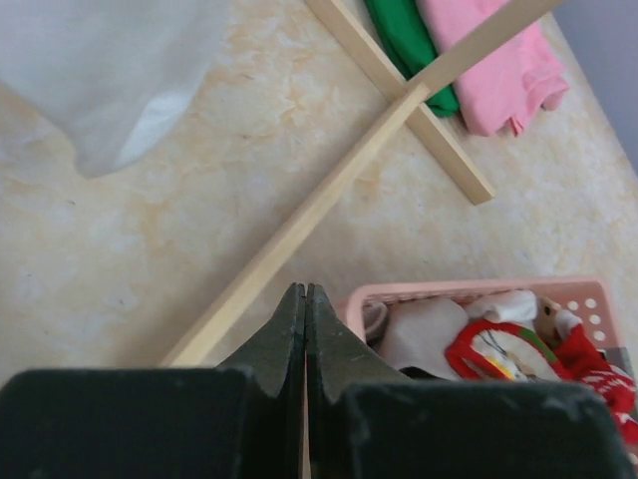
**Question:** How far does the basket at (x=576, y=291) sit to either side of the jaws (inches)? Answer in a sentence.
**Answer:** Measured sideways from the fingers, the position of the basket at (x=576, y=291) is 10 in to the right.

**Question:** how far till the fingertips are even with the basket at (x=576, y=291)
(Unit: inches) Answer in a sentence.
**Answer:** The approach-axis offset between the TCP and the basket at (x=576, y=291) is 5 in.

